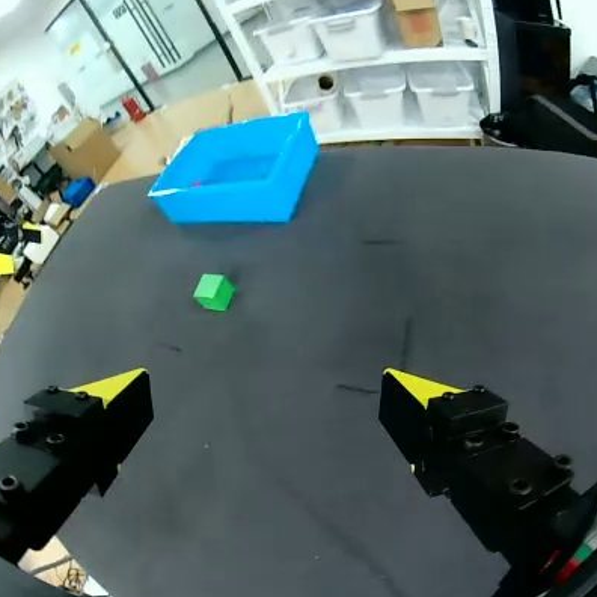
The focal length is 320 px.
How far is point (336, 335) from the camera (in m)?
0.29
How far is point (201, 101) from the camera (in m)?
3.00
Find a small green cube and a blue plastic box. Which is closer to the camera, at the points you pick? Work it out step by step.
Small green cube: at (214, 291), depth: about 34.0 cm
Blue plastic box: at (238, 174), depth: about 51.8 cm
Depths: 34.0 < 51.8
Closer: small green cube
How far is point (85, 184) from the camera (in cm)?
268.7
